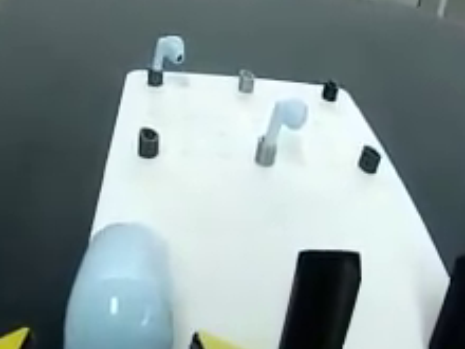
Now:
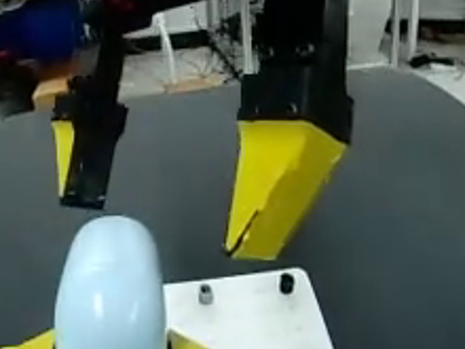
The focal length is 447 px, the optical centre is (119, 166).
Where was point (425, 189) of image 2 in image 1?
[455, 81]
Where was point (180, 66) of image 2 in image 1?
hidden
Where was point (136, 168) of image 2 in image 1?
[170, 11]
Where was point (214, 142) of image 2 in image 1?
[249, 8]
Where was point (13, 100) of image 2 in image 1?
hidden
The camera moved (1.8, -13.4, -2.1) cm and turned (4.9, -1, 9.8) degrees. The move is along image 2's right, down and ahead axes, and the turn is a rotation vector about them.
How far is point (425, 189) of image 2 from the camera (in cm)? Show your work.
Same point in image 1: (455, 81)
Lens distortion: too large to triangulate
Estimated depth ≈ 37.2 cm
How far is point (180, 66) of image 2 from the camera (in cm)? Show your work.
Same point in image 1: hidden, so can't triangulate
Estimated depth ≈ 282.4 cm
